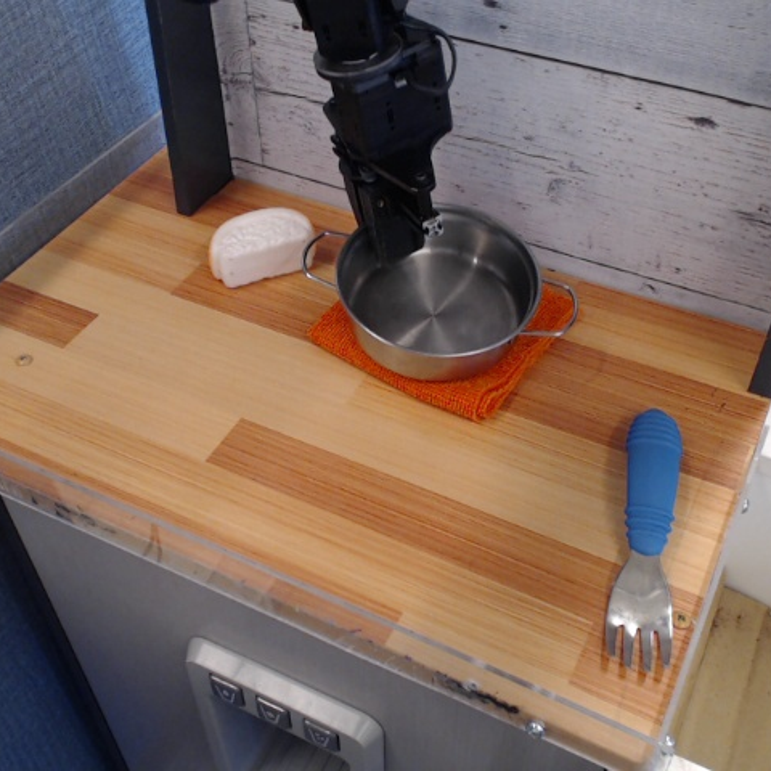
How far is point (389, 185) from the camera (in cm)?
44.9
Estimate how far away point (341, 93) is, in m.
0.433
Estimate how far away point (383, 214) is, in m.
0.452
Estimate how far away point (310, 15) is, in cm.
40.5
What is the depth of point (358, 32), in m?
0.406
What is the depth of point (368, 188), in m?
0.479
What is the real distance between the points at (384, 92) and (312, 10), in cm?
4.6
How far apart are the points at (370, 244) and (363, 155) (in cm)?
6.5
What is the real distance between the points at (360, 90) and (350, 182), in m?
0.060
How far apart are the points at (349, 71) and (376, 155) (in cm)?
4.4
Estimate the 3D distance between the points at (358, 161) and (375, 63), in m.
0.051
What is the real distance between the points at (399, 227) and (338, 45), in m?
0.087
